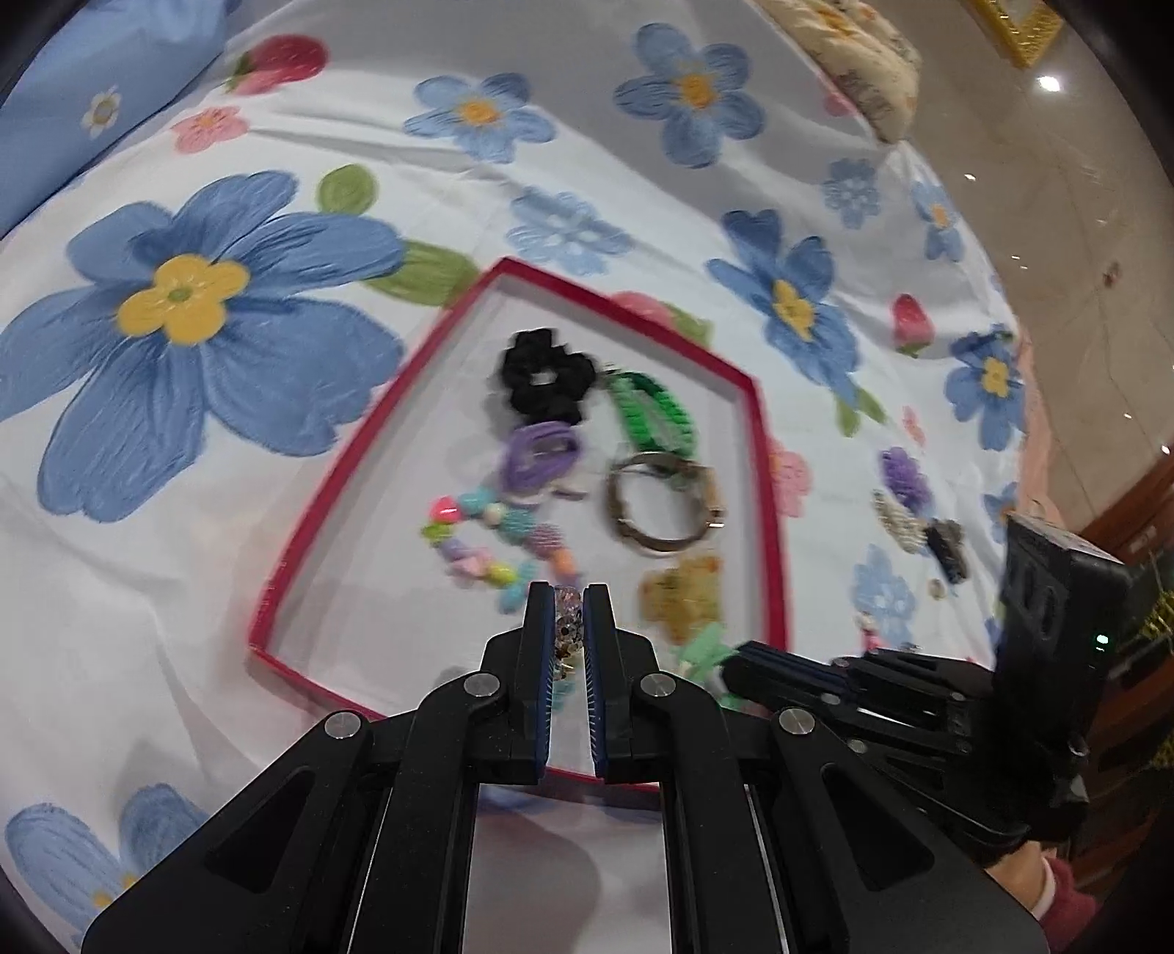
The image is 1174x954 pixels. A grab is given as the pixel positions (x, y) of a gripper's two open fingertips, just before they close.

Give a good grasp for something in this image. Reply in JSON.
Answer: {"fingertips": [[458, 470], [605, 462]]}

